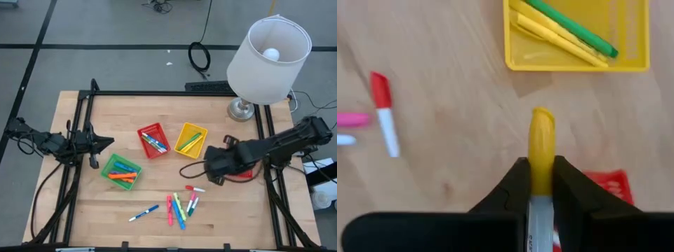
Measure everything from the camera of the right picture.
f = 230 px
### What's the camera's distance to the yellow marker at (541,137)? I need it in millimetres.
97 mm

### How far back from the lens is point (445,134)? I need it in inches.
10.0 in

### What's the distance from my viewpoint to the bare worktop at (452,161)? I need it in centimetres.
25.7 cm

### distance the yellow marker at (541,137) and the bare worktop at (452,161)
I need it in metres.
0.181 m

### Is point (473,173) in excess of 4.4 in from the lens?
Yes

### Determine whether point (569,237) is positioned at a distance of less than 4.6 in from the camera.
Yes

